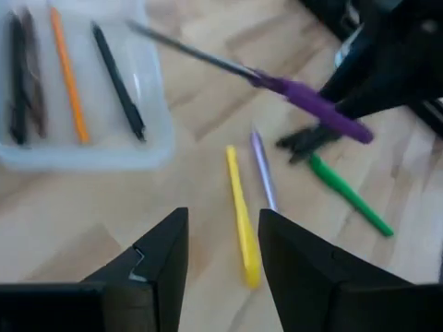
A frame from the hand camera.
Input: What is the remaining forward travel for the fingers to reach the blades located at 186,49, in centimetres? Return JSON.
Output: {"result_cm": 29.5}
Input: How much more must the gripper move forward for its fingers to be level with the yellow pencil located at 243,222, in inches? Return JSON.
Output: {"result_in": 6.0}
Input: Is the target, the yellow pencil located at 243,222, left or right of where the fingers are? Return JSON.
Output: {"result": "right"}
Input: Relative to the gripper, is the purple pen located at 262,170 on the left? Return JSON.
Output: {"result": false}
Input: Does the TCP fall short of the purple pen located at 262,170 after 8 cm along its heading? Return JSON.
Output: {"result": true}
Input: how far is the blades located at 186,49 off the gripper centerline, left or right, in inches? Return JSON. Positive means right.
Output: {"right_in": -1.0}
